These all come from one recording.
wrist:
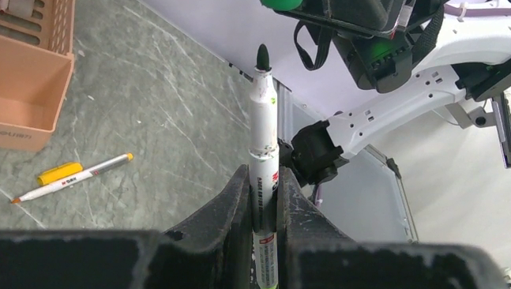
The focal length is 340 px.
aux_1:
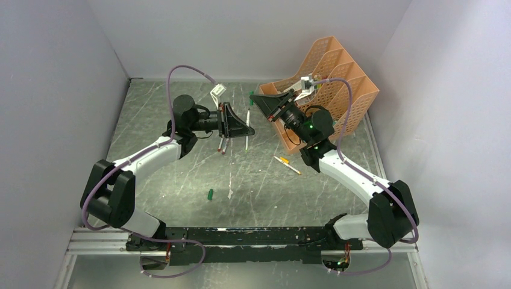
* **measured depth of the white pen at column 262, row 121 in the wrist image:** 9.7 centimetres
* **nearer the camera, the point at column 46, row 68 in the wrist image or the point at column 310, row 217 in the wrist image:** The point at column 310, row 217 in the wrist image
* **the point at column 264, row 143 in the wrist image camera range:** 10.2 centimetres
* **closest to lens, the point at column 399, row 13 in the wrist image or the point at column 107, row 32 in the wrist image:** The point at column 399, row 13 in the wrist image
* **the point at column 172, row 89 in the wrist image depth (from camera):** 57.0 centimetres
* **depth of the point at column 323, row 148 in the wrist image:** 51.8 centimetres
